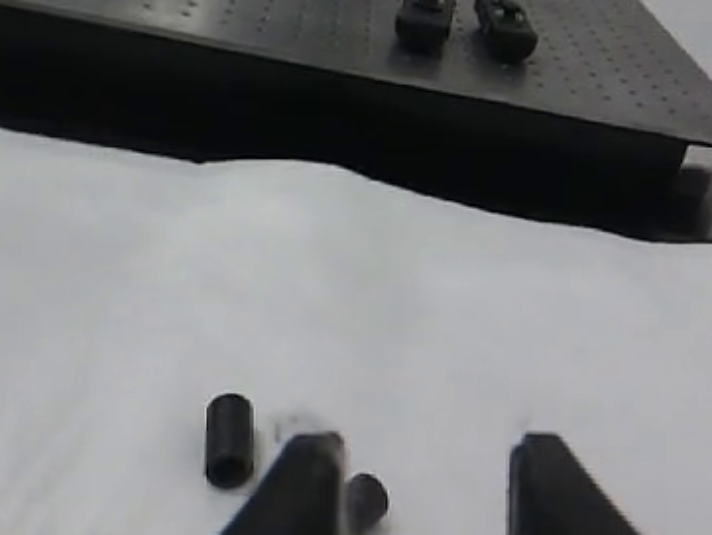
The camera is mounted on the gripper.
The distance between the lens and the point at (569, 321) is 501 millimeters.
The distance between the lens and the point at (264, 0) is 692 millimeters.
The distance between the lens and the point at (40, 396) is 389 millimeters.
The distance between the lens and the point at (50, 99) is 633 millimeters.
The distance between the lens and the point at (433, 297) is 496 millimeters.
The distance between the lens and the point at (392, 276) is 506 millimeters.
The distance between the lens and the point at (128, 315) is 440 millimeters.
